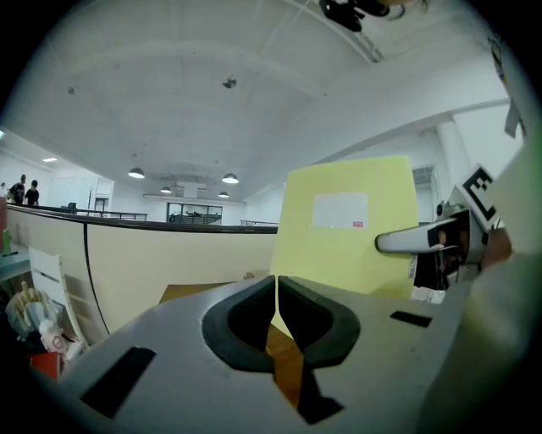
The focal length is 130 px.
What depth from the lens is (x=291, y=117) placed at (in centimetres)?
257.7

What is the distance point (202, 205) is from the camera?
534.9cm

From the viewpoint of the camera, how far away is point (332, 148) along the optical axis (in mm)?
1881

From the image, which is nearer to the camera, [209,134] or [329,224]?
[329,224]

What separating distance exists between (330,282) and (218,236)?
54.3cm

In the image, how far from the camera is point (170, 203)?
497.9 centimetres

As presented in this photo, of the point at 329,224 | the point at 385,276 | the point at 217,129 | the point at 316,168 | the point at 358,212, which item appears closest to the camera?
the point at 385,276

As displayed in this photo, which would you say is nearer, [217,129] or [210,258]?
[210,258]

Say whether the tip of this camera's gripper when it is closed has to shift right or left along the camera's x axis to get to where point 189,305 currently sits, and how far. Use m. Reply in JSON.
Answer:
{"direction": "left", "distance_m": 0.053}

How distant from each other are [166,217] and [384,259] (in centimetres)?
699.6

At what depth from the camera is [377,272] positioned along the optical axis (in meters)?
0.13

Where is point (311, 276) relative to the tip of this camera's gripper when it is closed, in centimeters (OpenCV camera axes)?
(5.2, 4.5, 7.8)

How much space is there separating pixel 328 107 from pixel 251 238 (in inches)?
103.81

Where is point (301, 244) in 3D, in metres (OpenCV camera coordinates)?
(0.049, 0.051, 0.216)

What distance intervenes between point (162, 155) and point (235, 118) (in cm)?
312.9

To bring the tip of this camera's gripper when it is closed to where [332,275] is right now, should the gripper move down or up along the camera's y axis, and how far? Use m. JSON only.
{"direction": "down", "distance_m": 0.034}

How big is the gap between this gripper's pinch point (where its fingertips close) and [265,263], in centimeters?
62.5

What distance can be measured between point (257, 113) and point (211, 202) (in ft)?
14.11

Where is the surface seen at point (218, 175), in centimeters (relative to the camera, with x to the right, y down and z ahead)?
(-237.2, -174.9, 516.2)

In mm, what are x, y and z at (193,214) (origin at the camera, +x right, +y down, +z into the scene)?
(-3594, -15, 5185)

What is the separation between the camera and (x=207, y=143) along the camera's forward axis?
10.784 ft

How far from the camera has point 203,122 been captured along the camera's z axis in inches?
98.39

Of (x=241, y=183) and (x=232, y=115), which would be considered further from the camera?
(x=241, y=183)

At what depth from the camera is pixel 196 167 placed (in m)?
4.49

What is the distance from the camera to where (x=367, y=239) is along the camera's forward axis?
0.488 ft

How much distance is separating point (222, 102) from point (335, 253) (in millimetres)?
3264

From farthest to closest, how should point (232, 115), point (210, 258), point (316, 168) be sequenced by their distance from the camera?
point (232, 115)
point (210, 258)
point (316, 168)
